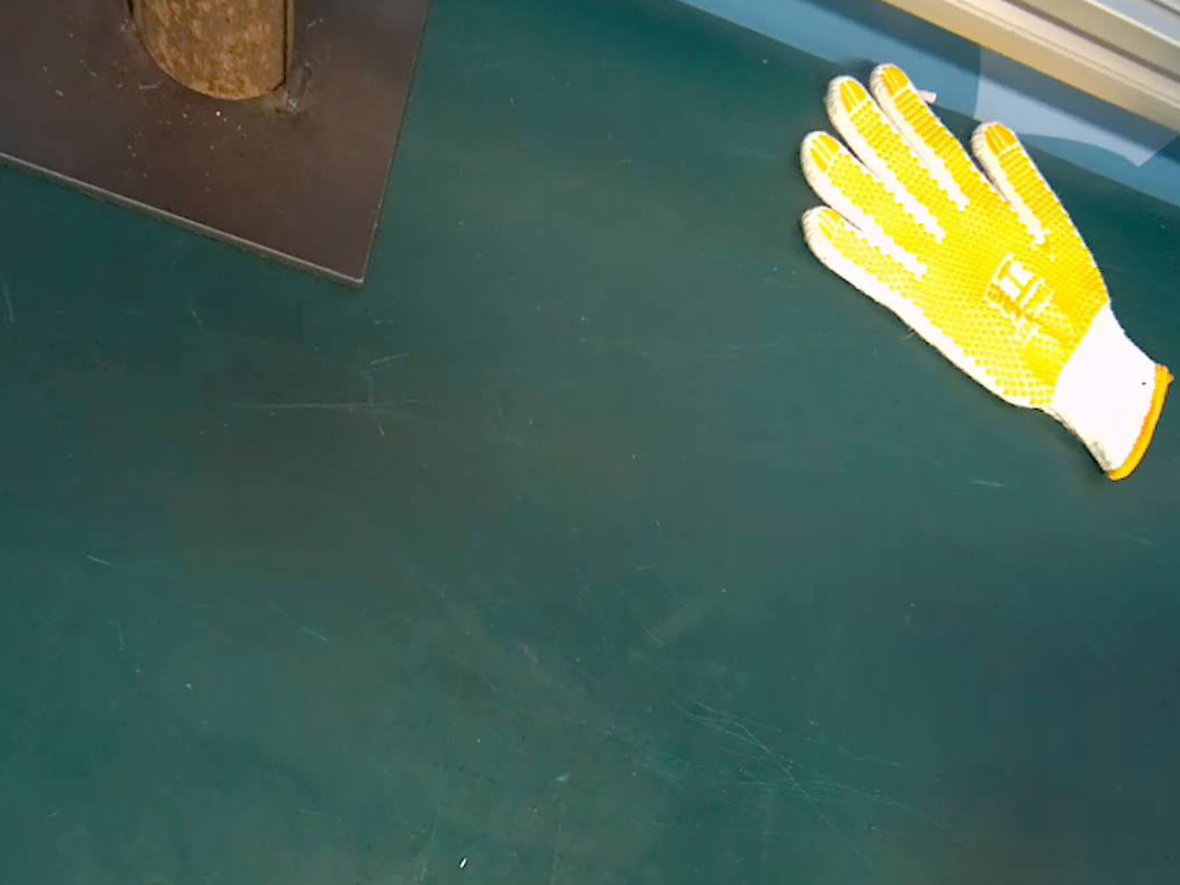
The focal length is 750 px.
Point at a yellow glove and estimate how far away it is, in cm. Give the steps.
Position in the image: (957, 242)
Opposite edges: (844, 140), (1165, 388)
Apparent size = sqrt((1165 - 844)**2 + (388 - 140)**2) = 406 px
True size ~ 20.3 cm
Depth = focal length * true size / apparent size = 750 * 20.3 / 406 = 37.5 cm
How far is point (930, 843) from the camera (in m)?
0.304
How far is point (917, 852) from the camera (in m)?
0.302
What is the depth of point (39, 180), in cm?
25.5
